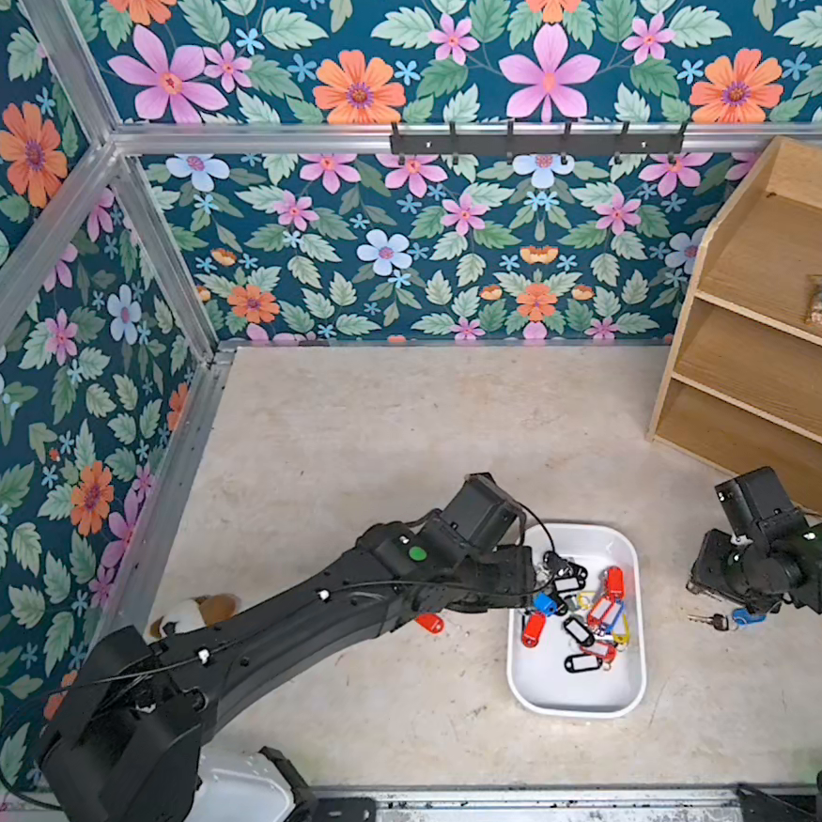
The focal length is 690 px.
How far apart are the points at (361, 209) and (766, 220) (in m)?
0.59
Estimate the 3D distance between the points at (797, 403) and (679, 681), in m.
0.40
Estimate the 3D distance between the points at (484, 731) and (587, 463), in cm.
41.6
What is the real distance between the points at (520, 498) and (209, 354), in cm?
64.1
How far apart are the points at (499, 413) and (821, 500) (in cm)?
50.4
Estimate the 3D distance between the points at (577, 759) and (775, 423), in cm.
49.1
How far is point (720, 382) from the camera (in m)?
0.95
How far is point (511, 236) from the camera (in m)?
1.10
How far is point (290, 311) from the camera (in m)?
1.21
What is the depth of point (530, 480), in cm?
105.5
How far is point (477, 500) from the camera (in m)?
0.64
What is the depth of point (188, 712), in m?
0.42
